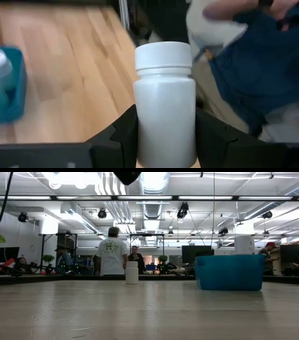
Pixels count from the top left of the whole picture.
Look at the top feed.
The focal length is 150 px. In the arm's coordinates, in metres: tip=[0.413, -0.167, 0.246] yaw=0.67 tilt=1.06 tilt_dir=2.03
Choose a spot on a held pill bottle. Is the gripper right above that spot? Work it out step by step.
Held pill bottle: pixel (164, 107)
Going straight down, the gripper lands at: (164, 111)
Error right in the image ≈ -0.013 m
Error up in the image ≈ -0.013 m, after correcting for the viewing angle (in raw pixels, the point is above the landing spot)
Image right, in the arm's axes = (cos(yaw), sin(yaw)) = (cos(0.67), sin(0.67)) = (0.784, 0.621)
Image up, in the arm's axes = (-sin(yaw), cos(yaw)) = (-0.621, 0.784)
Move = error right · image right + error up · image up = -0.013 · (0.784, 0.621) + (-0.013) · (-0.621, 0.784) = (-0.002, -0.018) m
New position = tip + move = (0.413, -0.167) + (-0.002, -0.018) = (0.411, -0.185) m
Distance to move = √((-0.002)² + (-0.018)²) = 0.018 m
Lined up (within 0.02 m)? 0.018 < 0.02, so yes
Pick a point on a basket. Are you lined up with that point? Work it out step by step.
Basket: pixel (11, 84)
Going straight down, the gripper lands at: (164, 111)
Error right in the image ≈ -0.215 m
Error up in the image ≈ 0.125 m
Image right, in the arm's axes = (cos(yaw), sin(yaw)) = (cos(0.67), sin(0.67)) = (0.784, 0.621)
Image up, in the arm's axes = (-sin(yaw), cos(yaw)) = (-0.621, 0.784)
Move = error right · image right + error up · image up = -0.215 · (0.784, 0.621) + 0.125 · (-0.621, 0.784) = (-0.246, -0.036) m
New position = tip + move = (0.413, -0.167) + (-0.246, -0.036) = (0.167, -0.203) m
Distance to move = √((-0.246)² + (-0.036)²) = 0.249 m
Lined up (within 0.02 m)? 0.249 ≥ 0.02, so no
